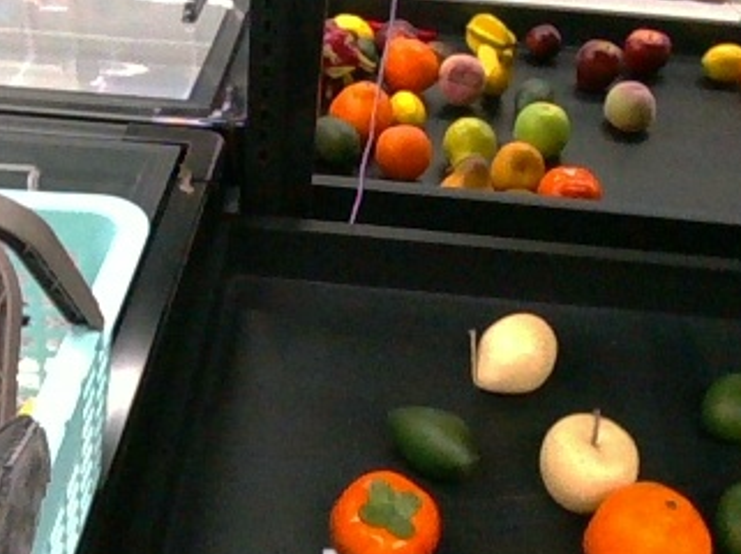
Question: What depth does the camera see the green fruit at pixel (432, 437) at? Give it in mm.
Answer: 815 mm.

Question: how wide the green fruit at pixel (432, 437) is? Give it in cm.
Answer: 6.4 cm.

